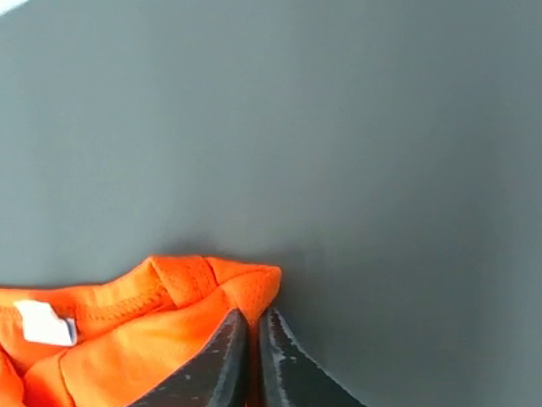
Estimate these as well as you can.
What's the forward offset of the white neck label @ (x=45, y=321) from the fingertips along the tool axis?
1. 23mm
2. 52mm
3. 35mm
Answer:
1
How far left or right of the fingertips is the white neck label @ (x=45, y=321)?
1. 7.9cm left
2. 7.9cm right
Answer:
1
